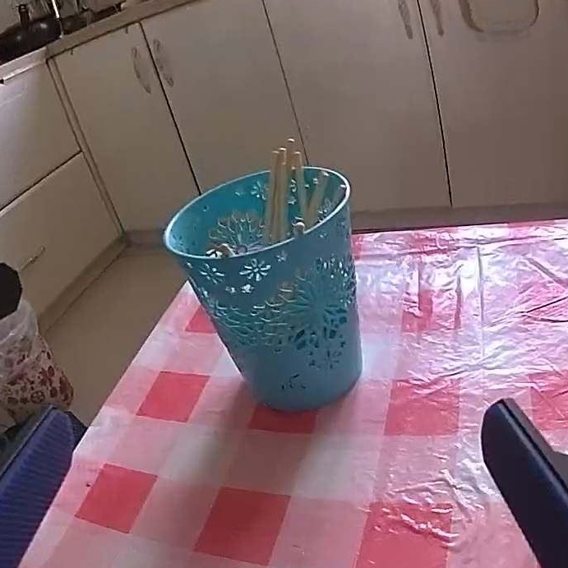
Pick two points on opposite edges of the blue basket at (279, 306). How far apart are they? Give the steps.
Real size ≈ 18.9 cm
Edge pixels: (254, 175), (270, 406)
Size in the image = √((270 - 254)² + (406 - 175)²) = 232 px
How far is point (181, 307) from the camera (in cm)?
55.5
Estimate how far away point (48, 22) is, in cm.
150.7
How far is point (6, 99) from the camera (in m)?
1.28
